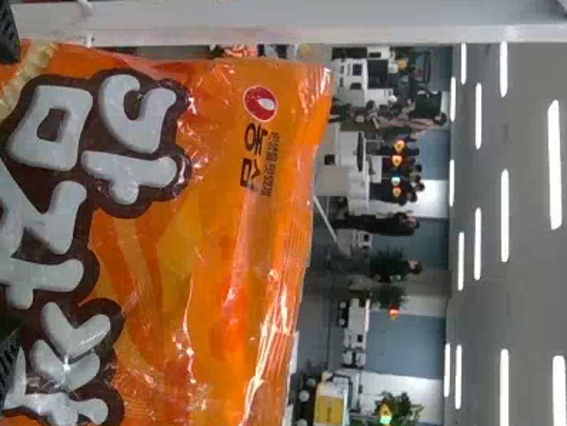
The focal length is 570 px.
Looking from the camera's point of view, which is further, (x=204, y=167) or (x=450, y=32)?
(x=450, y=32)

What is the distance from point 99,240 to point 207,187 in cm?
3.6

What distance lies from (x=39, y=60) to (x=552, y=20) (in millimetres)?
183

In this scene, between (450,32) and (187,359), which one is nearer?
(187,359)

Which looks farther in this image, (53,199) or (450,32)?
(450,32)

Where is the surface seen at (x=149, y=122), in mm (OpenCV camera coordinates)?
(-42, -28, 172)

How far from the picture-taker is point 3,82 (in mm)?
172

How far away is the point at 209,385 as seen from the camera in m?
0.17

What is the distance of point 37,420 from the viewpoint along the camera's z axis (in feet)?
0.55

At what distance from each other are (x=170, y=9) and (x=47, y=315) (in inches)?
5.64

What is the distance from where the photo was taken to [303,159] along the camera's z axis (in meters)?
0.19

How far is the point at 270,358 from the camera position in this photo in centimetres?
18.3

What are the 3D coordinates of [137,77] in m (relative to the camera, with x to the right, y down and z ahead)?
(-0.047, -0.043, 0.176)

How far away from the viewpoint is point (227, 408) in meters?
0.17

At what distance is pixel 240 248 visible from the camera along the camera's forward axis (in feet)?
0.57

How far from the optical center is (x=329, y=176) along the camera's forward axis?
248.21 inches

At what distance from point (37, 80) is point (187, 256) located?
0.07m
